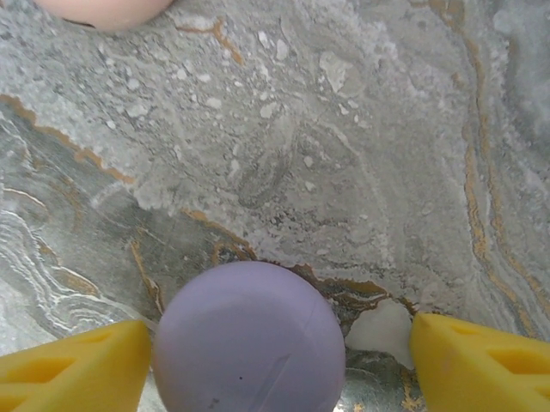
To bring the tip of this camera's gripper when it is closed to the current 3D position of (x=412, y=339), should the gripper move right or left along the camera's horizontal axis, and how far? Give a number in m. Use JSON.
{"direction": "right", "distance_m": 0.037}

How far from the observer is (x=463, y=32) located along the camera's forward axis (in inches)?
3.53

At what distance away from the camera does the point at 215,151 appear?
0.317 feet

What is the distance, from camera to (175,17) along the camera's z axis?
95 millimetres

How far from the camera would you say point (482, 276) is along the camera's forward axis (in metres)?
0.093

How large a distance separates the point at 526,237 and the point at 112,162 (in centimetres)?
12.0

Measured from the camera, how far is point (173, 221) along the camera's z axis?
0.324 feet

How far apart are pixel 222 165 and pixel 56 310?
69mm

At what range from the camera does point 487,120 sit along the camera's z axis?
9.1 cm

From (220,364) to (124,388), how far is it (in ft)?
0.080

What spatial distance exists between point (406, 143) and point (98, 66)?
0.092m

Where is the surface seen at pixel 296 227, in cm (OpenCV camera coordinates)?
(0.6, 0.6, 9.6)

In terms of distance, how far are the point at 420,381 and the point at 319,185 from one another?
59 mm

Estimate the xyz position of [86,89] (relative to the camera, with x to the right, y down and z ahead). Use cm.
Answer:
(-5.6, -3.5, 9.8)

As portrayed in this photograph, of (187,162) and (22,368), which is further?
(187,162)

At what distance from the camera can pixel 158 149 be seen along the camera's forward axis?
98 mm

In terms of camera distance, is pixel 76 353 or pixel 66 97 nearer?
pixel 76 353

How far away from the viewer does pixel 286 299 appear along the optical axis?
7.8 centimetres

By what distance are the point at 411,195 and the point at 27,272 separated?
0.118 m

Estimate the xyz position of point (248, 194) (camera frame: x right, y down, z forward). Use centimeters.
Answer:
(-0.8, -0.3, 9.7)

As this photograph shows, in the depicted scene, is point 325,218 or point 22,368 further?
point 325,218

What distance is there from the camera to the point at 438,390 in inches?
3.14

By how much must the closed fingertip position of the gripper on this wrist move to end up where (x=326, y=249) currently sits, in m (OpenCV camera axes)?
(0.013, -0.023, 0.003)

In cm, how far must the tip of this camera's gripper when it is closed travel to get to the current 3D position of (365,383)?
3.0

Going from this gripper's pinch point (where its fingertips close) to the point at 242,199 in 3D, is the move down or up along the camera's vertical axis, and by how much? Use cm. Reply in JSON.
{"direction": "up", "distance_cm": 3.7}
